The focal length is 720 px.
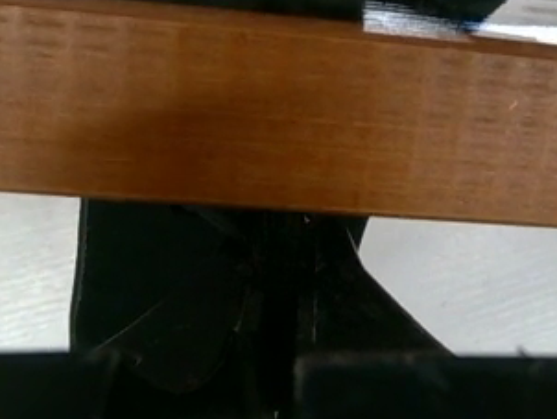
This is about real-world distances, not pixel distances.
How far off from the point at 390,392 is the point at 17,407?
0.017m

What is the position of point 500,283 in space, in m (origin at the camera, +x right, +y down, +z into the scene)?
(0.082, 0.027, 0.264)

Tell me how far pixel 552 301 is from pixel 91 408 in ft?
0.836

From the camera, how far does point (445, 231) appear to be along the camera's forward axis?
25.5cm

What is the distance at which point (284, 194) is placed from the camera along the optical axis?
0.116 m

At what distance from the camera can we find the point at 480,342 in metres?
0.272

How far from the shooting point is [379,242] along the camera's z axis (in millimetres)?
254

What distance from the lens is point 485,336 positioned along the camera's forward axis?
272 millimetres

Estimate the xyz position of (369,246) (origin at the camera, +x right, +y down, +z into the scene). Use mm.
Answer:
(32, 13, 255)

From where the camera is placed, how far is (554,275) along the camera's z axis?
264 mm

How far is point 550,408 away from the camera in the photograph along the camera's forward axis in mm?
33

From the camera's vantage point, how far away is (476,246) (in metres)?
0.258

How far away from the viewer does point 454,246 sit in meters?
0.257

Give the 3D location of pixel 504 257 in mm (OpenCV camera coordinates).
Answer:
(82, 17, 260)
